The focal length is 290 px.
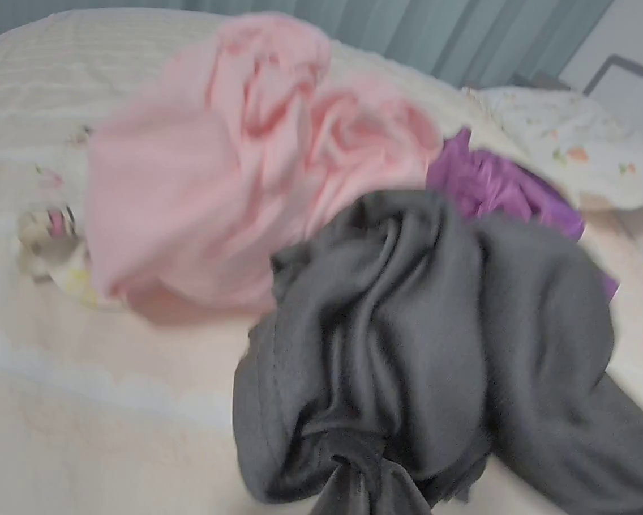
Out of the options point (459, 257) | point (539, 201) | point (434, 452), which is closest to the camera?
point (434, 452)

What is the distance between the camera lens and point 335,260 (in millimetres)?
99

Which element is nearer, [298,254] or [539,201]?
[298,254]

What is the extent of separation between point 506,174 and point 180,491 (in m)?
0.30

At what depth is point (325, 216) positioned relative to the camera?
5.74 inches

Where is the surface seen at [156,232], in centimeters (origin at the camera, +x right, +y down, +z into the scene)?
(-5.3, -0.9, 9.0)

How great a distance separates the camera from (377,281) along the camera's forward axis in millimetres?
94

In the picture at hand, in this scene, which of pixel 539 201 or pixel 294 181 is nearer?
pixel 294 181

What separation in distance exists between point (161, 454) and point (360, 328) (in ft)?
0.32

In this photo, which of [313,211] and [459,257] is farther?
[313,211]

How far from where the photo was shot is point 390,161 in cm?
16.5

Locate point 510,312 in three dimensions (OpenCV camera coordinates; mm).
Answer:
(72, 19, 96)

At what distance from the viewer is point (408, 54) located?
3.701ft

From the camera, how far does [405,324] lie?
8.5 cm

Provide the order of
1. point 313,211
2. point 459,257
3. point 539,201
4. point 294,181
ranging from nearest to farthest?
point 459,257 → point 294,181 → point 313,211 → point 539,201

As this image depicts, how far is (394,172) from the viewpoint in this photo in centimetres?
16.7

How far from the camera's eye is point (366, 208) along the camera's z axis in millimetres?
114

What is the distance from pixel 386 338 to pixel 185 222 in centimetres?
7.3

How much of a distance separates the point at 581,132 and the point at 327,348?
2.635 feet

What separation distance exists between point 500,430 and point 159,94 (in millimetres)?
190

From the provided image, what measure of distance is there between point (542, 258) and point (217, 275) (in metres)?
0.13

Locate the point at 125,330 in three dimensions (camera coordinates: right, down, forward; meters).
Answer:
(-0.096, 0.031, 0.128)

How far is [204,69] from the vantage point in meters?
0.13
